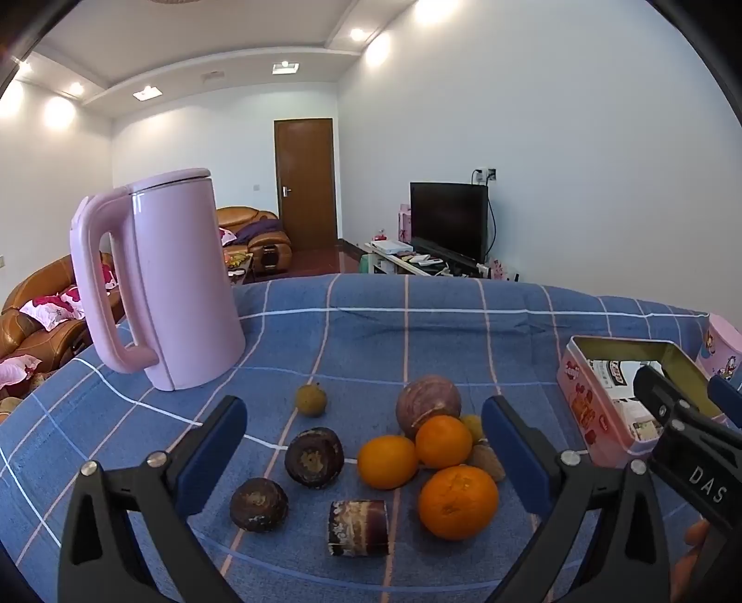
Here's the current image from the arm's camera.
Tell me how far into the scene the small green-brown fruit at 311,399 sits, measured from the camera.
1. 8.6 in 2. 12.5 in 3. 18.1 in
1.

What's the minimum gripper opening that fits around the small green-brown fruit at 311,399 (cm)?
2.6 cm

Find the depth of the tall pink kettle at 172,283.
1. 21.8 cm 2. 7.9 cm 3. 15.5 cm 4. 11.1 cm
1.

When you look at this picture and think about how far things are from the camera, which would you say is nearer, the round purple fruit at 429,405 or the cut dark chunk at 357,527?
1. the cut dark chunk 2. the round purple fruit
1.

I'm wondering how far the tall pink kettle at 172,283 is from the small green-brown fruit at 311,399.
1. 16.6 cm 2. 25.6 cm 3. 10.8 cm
1.

